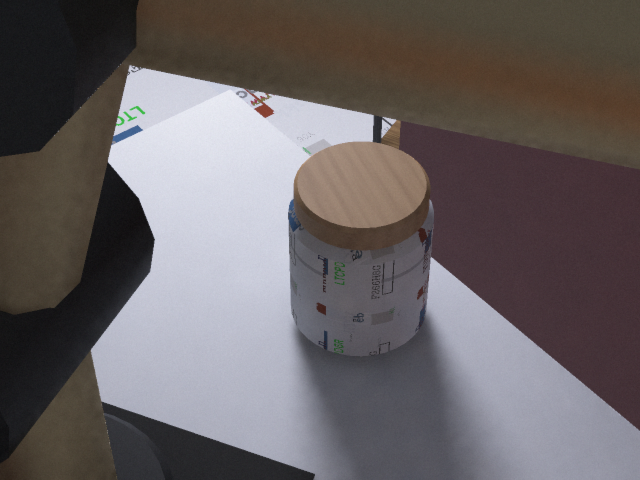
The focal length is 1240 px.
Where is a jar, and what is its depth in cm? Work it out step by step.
Pixel: (360, 248)
Edge pixels: (361, 141), (361, 355)
Size in pixels = 355 - 141 = 214 px
Physical size: about 11.1 cm
Distance from the camera = focal length * physical size / size in pixels = 1240 * 11.1 / 214 = 64.3 cm
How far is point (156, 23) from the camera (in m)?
0.30
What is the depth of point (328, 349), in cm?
64.7
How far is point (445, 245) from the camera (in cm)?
100.7
